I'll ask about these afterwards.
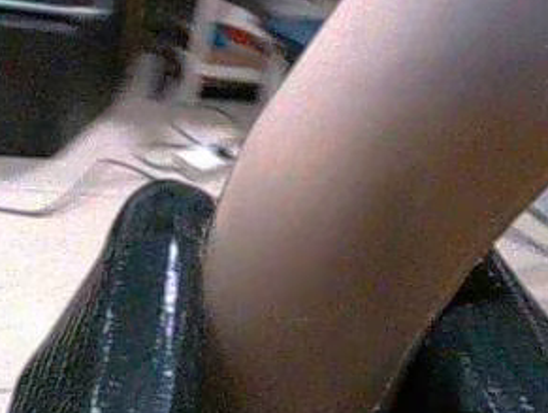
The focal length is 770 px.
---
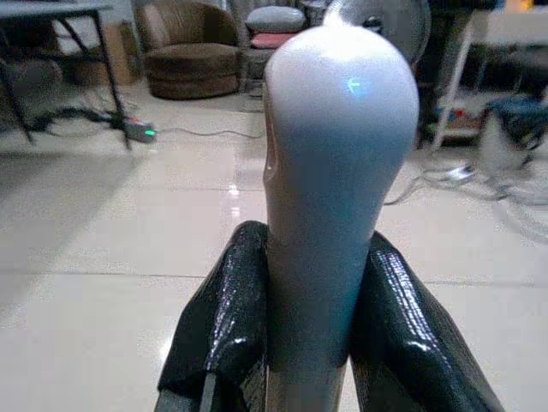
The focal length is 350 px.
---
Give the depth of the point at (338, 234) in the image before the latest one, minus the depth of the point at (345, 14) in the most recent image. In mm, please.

-1174 millimetres.

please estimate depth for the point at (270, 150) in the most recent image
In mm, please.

62 millimetres.

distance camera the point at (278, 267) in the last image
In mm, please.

67 millimetres.

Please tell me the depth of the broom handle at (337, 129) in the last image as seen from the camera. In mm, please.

57 millimetres.

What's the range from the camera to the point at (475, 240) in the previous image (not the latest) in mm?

63 millimetres.

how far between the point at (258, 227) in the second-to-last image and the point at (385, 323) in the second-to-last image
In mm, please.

13 millimetres.

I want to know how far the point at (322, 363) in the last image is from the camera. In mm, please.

77 millimetres.

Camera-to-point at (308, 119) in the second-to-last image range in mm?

63 millimetres.

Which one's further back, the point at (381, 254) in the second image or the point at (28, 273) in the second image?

The point at (28, 273) in the second image.

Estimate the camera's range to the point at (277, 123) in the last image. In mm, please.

60 millimetres.

